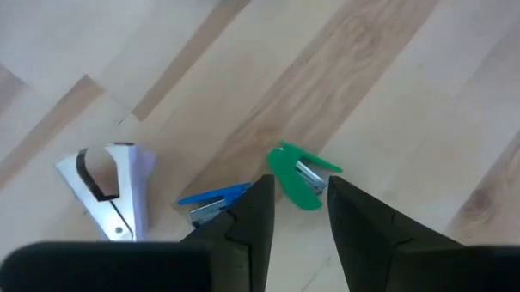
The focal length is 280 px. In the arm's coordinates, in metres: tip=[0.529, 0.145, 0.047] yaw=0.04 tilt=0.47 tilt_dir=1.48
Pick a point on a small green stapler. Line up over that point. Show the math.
Small green stapler: at (296, 176)
Spot straight below the gripper: (288, 180)
Error right in the picture ≈ 0.004 m
Error up in the picture ≈ 0.002 m
Picture right, in the arm's axes = (cos(yaw), sin(yaw)) = (cos(0.04), sin(0.04)) = (0.999, 0.040)
Picture up, in the arm's axes = (-sin(yaw), cos(yaw)) = (-0.040, 0.999)
Move = error right × picture right + error up × picture up = 0.004 × (0.999, 0.040) + 0.002 × (-0.040, 0.999) = (0.004, 0.002) m
Target = tip + move = (0.529, 0.145) + (0.004, 0.002) = (0.533, 0.147) m
Length of the move = √(0.004² + 0.002²) = 0.004 m
Already lined up (within 0.02 m)? 0.004 < 0.02, so yes
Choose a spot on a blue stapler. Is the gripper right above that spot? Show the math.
Blue stapler: at (211, 201)
Spot straight below the gripper: (288, 180)
Error right in the picture ≈ -0.044 m
Error up in the picture ≈ -0.012 m
Picture right, in the arm's axes = (cos(yaw), sin(yaw)) = (cos(0.04), sin(0.04)) = (0.999, 0.040)
Picture up, in the arm's axes = (-sin(yaw), cos(yaw)) = (-0.040, 0.999)
Move = error right × picture right + error up × picture up = -0.044 × (0.999, 0.040) + (-0.012) × (-0.040, 0.999) = (-0.043, -0.014) m
Target = tip + move = (0.529, 0.145) + (-0.043, -0.014) = (0.486, 0.131) m
Length of the move = √((-0.043)² + (-0.014)²) = 0.045 m
Lined up (within 0.02 m)? 0.045 ≥ 0.02, so no
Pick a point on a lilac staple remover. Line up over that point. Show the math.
Lilac staple remover: at (129, 185)
Spot straight below the gripper: (288, 180)
Error right in the picture ≈ -0.082 m
Error up in the picture ≈ -0.003 m
Picture right, in the arm's axes = (cos(yaw), sin(yaw)) = (cos(0.04), sin(0.04)) = (0.999, 0.040)
Picture up, in the arm's axes = (-sin(yaw), cos(yaw)) = (-0.040, 0.999)
Move = error right × picture right + error up × picture up = -0.082 × (0.999, 0.040) + (-0.003) × (-0.040, 0.999) = (-0.082, -0.006) m
Target = tip + move = (0.529, 0.145) + (-0.082, -0.006) = (0.447, 0.139) m
Length of the move = √((-0.082)² + (-0.006)²) = 0.082 m
Already lined up (within 0.02 m)? 0.082 ≥ 0.02, so no
